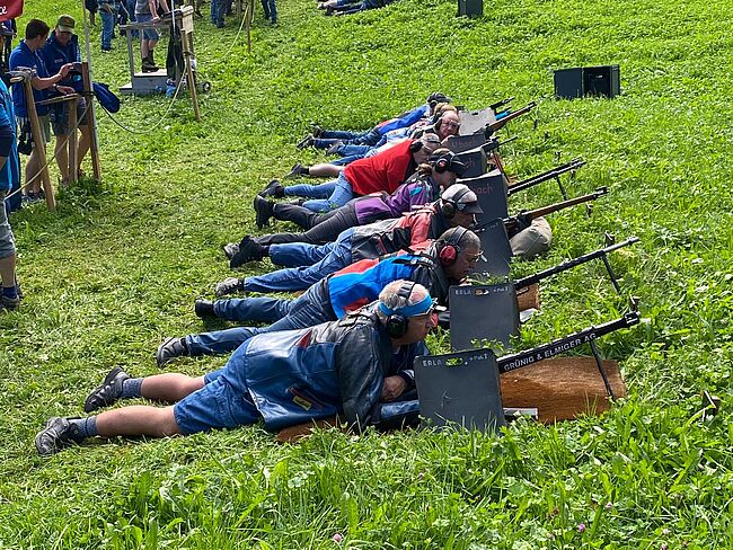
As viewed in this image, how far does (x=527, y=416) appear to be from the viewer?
5.44 meters

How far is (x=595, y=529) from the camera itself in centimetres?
419

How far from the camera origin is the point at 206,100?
58.4 feet

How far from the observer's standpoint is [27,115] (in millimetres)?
11203

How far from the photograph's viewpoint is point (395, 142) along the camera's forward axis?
37.3 ft

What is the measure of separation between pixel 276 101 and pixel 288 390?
12.2 m

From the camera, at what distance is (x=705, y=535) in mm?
4109

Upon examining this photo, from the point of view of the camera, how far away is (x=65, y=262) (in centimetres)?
994

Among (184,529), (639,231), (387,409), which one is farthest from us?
(639,231)

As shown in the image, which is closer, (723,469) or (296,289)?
(723,469)

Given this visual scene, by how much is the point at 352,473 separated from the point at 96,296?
4909 millimetres

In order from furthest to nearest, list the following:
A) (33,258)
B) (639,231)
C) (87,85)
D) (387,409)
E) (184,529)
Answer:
(87,85) > (33,258) > (639,231) > (387,409) > (184,529)

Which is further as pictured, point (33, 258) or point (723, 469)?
point (33, 258)

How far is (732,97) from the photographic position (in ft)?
42.6

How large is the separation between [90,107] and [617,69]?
765cm

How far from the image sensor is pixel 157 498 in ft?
15.0

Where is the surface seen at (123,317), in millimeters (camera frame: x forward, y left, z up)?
(8391, 2132, -371)

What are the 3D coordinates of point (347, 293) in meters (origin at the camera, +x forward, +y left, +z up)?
(6.67, 0.13, -0.13)

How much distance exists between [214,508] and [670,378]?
2865 millimetres

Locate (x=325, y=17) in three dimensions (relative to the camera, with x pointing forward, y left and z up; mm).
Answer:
(24625, 1060, 6634)

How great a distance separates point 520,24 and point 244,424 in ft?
52.9

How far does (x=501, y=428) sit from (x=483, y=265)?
9.77 ft

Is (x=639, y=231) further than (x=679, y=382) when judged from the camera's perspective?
Yes
